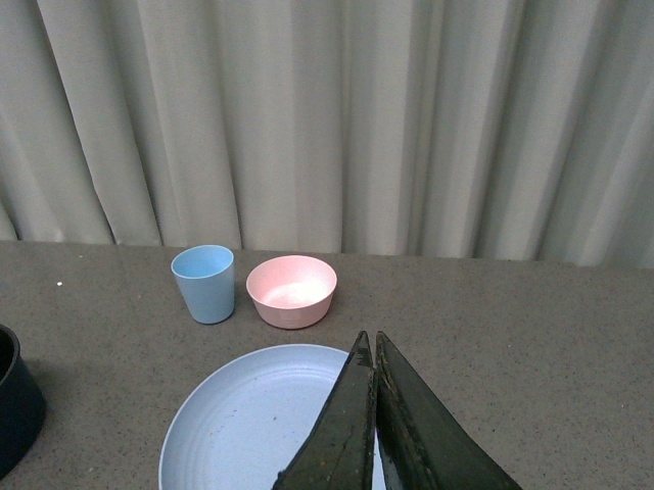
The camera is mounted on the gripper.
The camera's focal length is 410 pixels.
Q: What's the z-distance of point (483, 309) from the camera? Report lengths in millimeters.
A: 561 mm
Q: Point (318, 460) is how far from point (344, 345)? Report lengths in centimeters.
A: 44.9 cm
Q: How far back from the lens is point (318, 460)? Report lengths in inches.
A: 2.4 in
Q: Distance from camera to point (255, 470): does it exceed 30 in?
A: No
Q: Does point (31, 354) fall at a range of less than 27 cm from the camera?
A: No
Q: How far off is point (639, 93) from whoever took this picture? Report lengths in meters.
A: 0.531 m
